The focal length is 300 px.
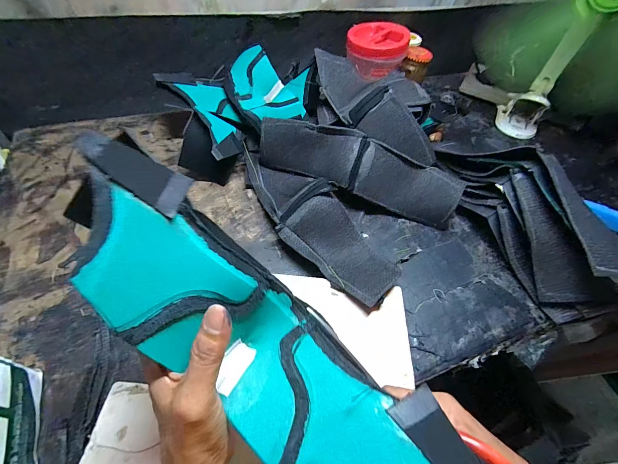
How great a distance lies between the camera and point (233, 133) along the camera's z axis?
48.0 cm

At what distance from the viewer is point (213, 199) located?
47.5cm

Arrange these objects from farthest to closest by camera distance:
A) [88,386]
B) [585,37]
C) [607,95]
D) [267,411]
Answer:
[607,95], [585,37], [88,386], [267,411]

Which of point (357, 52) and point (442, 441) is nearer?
point (442, 441)

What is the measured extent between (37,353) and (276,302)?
0.938 feet

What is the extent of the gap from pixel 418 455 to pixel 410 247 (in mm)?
301

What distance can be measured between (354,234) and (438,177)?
0.166 meters

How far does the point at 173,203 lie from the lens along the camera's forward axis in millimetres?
195

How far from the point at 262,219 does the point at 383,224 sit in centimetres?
19.0

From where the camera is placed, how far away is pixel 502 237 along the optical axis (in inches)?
16.87

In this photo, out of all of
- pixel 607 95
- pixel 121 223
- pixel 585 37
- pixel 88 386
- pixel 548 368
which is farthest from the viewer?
pixel 548 368

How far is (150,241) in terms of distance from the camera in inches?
7.34

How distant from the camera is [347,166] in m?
0.443

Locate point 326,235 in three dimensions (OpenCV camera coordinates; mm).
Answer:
(24, 5, 406)

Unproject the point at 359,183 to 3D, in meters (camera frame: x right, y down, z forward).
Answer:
(0.076, -0.071, 0.443)

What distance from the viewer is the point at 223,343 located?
0.185 m

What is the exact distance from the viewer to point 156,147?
54.0 cm

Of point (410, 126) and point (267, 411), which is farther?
point (410, 126)

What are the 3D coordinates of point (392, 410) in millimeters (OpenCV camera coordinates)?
(56, 118, 197)

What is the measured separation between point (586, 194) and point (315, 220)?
0.547 m

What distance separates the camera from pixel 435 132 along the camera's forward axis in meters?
0.599

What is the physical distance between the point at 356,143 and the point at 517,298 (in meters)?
0.312

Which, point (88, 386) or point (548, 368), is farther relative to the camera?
point (548, 368)
